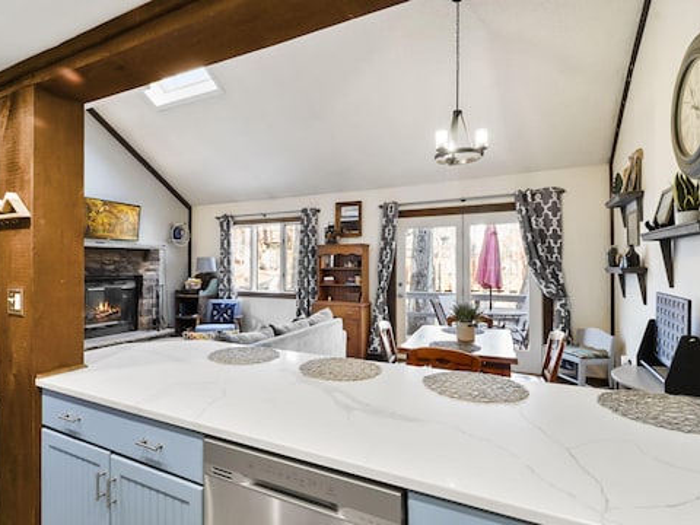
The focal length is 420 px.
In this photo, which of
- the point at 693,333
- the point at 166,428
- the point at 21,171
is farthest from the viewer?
the point at 693,333

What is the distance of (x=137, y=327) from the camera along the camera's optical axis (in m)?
5.98

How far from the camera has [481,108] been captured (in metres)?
4.27

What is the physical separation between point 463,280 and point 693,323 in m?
3.03

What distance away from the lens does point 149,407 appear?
4.00ft

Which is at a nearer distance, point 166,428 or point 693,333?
point 166,428

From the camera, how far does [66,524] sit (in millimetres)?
1449

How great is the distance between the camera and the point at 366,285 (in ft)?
18.8

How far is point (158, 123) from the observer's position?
5.25 metres

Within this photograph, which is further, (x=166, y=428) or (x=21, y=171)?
(x=21, y=171)

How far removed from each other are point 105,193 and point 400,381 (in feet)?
18.2

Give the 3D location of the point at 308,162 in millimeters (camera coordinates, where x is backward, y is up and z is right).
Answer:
(-5461, 1317, -563)

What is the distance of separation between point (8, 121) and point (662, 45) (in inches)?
148

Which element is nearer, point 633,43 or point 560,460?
point 560,460

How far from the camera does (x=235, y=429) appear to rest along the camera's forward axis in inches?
42.0

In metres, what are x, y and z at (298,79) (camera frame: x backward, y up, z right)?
(-4.22, 1.87, -0.54)

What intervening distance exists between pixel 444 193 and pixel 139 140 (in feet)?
14.1

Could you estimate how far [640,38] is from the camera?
11.2ft

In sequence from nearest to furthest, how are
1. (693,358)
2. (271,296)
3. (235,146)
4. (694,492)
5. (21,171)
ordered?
(694,492), (21,171), (693,358), (235,146), (271,296)

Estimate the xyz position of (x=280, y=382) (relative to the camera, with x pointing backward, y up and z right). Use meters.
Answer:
(-1.47, -0.43, -0.25)

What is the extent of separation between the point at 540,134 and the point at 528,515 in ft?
14.6

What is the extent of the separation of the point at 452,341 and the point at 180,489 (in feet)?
7.93

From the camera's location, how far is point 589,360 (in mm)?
4028
